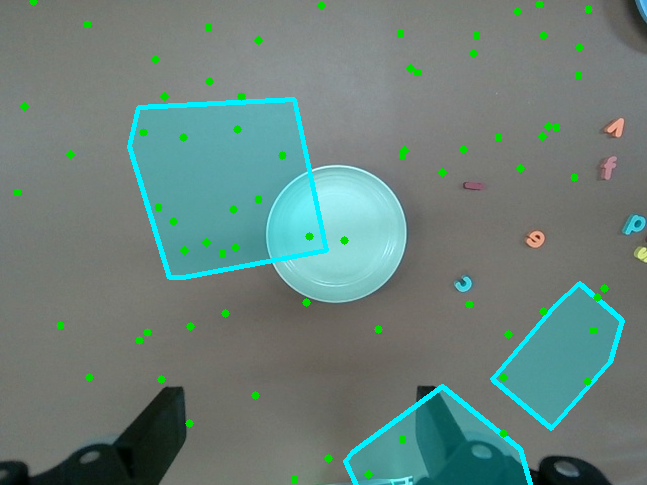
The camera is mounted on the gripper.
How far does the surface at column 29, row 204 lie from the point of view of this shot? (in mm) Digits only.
549

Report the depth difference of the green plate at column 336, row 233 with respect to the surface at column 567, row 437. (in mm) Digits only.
-102

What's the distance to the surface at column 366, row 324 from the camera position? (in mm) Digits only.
613

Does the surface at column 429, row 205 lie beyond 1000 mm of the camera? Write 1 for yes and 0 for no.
0

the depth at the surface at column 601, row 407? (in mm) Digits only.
665

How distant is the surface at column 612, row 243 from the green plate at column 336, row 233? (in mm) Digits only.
426

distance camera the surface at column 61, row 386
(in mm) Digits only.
618

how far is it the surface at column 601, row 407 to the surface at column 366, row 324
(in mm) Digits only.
438

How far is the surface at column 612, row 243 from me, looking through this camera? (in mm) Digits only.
597

